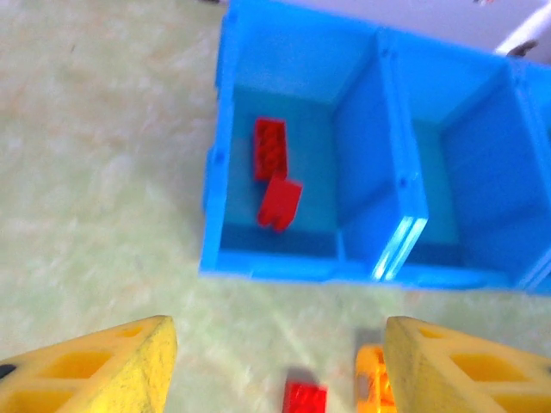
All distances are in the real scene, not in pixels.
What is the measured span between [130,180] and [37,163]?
0.08m

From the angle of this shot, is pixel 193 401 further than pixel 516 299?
No

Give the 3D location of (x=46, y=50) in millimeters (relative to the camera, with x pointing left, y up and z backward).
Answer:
(241, 164, -352)

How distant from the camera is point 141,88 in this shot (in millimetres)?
364

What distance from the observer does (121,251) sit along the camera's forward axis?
0.30m

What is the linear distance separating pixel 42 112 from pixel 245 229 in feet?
0.75

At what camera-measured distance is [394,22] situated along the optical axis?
479 millimetres

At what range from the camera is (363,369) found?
0.29m

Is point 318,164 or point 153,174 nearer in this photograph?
point 153,174

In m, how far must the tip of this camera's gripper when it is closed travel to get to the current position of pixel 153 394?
0.04

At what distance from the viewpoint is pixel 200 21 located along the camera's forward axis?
1.374 ft

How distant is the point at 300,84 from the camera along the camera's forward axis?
15.17 inches

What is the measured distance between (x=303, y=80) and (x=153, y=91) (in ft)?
0.54

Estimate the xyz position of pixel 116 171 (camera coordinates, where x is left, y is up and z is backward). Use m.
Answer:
(0.153, 0.033, -0.324)

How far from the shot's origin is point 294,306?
319 mm

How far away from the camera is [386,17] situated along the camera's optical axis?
0.47m

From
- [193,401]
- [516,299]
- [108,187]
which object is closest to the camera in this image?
[193,401]

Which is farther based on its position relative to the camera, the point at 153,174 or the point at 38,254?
the point at 153,174

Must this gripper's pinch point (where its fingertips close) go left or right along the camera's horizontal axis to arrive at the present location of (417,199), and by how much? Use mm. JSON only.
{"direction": "right", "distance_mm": 108}

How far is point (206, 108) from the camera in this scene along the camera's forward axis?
37.5 cm

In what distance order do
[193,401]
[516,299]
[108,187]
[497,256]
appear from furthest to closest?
[516,299], [497,256], [108,187], [193,401]

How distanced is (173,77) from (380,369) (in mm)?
358

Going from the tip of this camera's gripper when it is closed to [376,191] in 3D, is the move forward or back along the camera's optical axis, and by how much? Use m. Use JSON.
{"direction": "forward", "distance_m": 0.194}

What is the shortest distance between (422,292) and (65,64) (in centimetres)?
44.7

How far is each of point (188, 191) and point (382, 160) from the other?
7.29 inches

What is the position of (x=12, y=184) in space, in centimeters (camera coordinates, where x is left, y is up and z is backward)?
(23.4, 1.9, -29.7)

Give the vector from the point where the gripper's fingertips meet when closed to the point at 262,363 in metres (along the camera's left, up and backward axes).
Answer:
(0.013, -0.108, -0.199)
